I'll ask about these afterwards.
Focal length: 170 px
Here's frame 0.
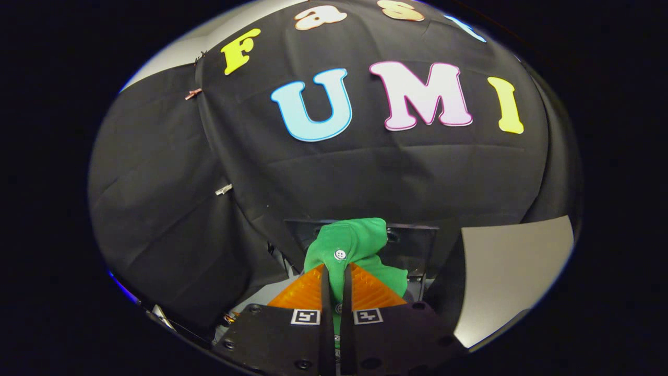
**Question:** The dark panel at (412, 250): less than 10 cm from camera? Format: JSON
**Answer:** {"value": false}

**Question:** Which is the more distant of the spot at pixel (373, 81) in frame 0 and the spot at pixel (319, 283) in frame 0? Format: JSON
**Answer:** {"value": "spot at pixel (373, 81) in frame 0"}

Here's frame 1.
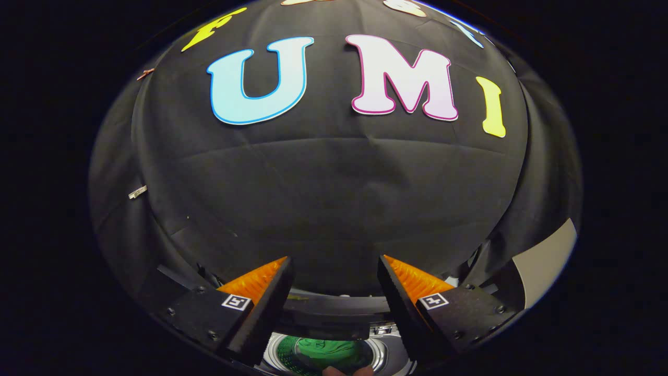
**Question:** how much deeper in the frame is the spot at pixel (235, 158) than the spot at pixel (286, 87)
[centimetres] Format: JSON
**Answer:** {"value_cm": 7.3}

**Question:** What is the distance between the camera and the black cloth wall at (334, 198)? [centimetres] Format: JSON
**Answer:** {"value_cm": 47.6}

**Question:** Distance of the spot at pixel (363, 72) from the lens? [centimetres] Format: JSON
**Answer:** {"value_cm": 31.8}

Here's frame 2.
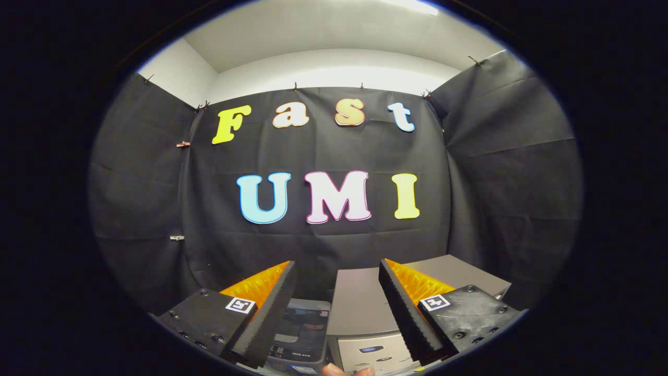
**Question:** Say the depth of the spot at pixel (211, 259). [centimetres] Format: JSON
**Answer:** {"value_cm": 76.4}

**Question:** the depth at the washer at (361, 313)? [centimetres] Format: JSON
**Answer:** {"value_cm": 24.7}

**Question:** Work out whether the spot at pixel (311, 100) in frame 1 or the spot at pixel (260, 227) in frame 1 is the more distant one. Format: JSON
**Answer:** {"value": "spot at pixel (260, 227) in frame 1"}

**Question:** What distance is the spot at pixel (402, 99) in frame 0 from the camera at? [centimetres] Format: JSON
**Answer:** {"value_cm": 48.5}

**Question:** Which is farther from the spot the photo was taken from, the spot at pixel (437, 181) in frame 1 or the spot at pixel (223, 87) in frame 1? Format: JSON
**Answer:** {"value": "spot at pixel (437, 181) in frame 1"}

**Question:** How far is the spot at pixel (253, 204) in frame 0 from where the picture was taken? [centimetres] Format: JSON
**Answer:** {"value_cm": 94.4}

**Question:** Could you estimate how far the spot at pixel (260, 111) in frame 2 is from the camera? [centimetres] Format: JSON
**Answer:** {"value_cm": 86.3}

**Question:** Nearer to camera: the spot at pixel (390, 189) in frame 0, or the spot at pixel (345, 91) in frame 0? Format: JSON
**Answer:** {"value": "spot at pixel (345, 91) in frame 0"}

